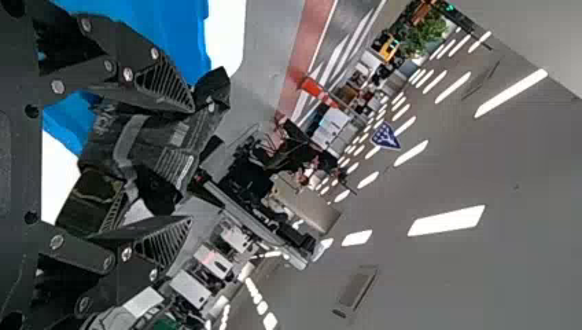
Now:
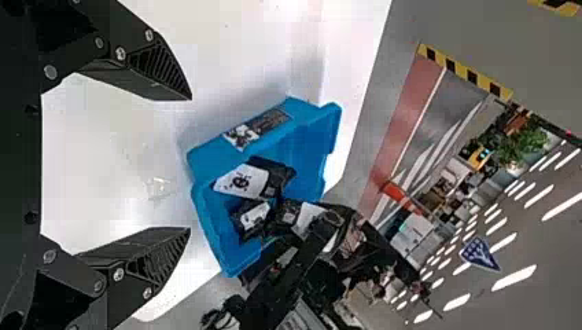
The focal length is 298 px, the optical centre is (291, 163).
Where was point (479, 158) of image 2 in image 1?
[389, 49]
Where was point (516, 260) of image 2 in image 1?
[413, 139]
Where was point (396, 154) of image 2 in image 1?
[311, 48]
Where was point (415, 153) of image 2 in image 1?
[330, 45]
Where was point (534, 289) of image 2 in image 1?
[425, 159]
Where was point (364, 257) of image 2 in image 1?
[288, 153]
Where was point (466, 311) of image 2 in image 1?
[374, 186]
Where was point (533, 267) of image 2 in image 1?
[425, 142]
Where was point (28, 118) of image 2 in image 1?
on the gripper
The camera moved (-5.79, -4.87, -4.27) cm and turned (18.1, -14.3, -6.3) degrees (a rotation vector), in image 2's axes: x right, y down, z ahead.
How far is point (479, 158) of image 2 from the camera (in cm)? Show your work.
In image 1: (389, 49)
Lens distortion: small
With the camera's turn undone = (389, 49) rotated by (-18.1, 14.3, 6.3) degrees = (479, 157)
Parallax in y = 157 - 158 = -1 px, too small to triangulate
Depth: about 847.8 cm
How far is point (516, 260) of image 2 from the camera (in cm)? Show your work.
In image 1: (413, 139)
Lens distortion: small
With the camera's turn undone = (413, 139) rotated by (-18.1, 14.3, 6.3) degrees = (516, 260)
Parallax in x = 516 - 516 = 0 px, too small to triangulate
Depth: about 537.0 cm
